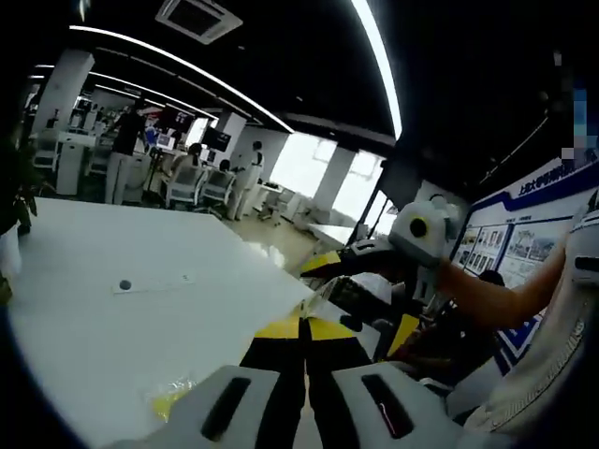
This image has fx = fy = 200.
Using depth, how far is the spot at (188, 124) from the spot at (367, 253)?
A) 364.1 cm
B) 801.0 cm
C) 75.2 cm
D) 165.5 cm
A
Can you tell me which is farther away, the spot at (153, 317) or the spot at (183, 280)?
A) the spot at (153, 317)
B) the spot at (183, 280)
B
Where along the depth axis is the spot at (188, 124), counting from the camera?
A) 267.8 cm
B) 172.4 cm
A
Could you work out the distance between the spot at (194, 275) and the spot at (390, 273)?
A) 123.7 cm
B) 60.9 cm
B
